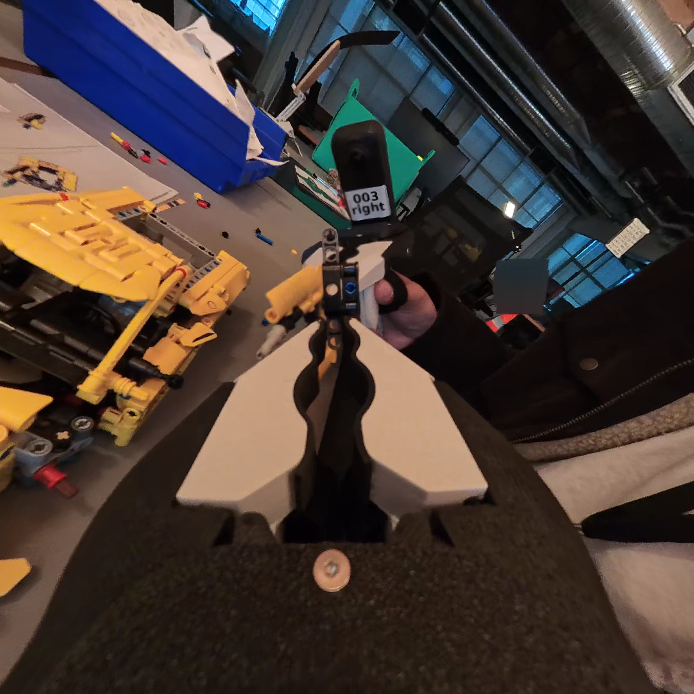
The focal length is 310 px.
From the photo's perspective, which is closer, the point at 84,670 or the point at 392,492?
the point at 84,670

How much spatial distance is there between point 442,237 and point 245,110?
40.36 inches

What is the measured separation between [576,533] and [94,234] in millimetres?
213

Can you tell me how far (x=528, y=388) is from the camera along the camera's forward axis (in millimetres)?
342

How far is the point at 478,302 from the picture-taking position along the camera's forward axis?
10.492 ft

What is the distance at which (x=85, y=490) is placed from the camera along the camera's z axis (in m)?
0.137

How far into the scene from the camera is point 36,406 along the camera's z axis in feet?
0.359

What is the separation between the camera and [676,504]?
0.205 m

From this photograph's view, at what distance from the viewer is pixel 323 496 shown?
7.78 inches

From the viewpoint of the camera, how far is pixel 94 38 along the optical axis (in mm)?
367

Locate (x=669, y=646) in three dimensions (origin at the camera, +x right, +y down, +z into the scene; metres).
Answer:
(0.181, 0.168, 0.178)

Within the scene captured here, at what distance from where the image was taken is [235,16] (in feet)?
16.011

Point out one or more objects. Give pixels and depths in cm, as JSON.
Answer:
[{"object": "grey table", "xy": [248, 219], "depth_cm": 46.6}, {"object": "large yellow lego car model", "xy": [86, 260], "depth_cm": 14.0}, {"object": "blue bin", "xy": [147, 89], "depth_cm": 39.2}]

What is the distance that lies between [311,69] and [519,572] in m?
1.588

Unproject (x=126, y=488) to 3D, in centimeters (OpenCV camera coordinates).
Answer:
(-4.6, 3.0, 6.4)

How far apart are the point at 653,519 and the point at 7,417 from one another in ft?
1.129

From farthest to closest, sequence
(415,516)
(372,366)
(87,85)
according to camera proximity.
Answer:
(87,85)
(372,366)
(415,516)

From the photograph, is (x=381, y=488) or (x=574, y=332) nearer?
(x=381, y=488)
